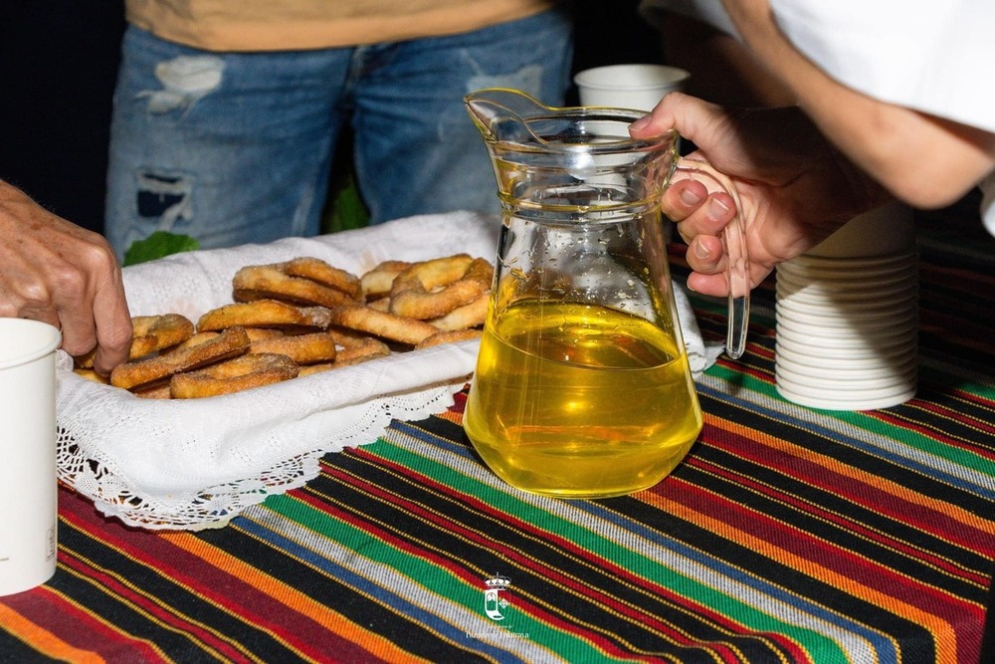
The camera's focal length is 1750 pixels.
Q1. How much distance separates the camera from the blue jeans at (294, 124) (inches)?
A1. 62.0 inches

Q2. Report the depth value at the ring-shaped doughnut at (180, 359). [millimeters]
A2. 1013 millimeters

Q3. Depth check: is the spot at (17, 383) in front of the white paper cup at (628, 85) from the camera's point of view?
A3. Yep

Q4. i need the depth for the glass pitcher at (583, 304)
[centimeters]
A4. 92.2 centimeters

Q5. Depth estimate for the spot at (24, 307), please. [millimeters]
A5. 997 millimeters

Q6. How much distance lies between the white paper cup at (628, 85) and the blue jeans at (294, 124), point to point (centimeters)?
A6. 37.4 centimeters

